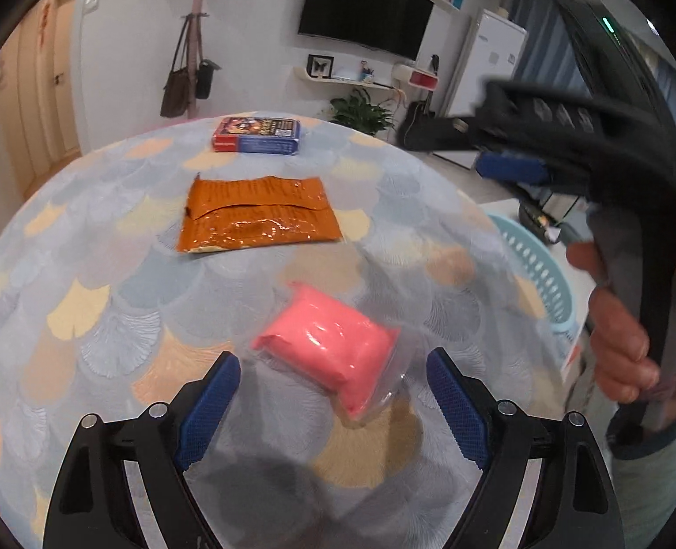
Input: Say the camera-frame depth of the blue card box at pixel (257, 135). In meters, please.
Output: 0.231 m.
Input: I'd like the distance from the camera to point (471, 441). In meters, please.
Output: 0.063 m.
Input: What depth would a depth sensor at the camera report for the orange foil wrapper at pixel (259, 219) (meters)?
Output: 0.166 m.
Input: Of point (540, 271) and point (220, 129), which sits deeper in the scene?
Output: Point (540, 271).
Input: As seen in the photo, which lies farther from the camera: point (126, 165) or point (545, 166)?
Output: Point (126, 165).
